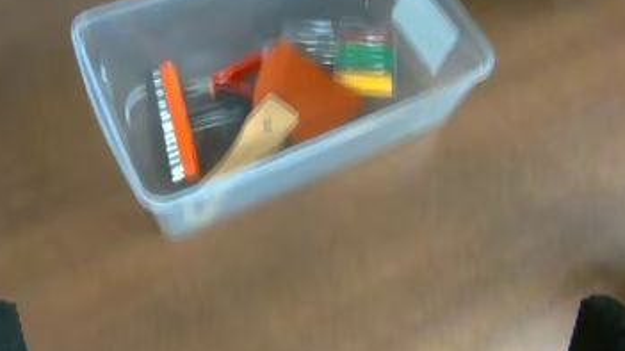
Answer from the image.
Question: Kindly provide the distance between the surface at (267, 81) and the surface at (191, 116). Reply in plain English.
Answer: My estimate is 8.0 cm.

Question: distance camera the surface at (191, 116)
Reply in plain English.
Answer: It's roughly 52.7 cm from the lens.

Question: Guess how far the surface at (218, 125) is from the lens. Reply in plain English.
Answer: 52.8 cm or so.

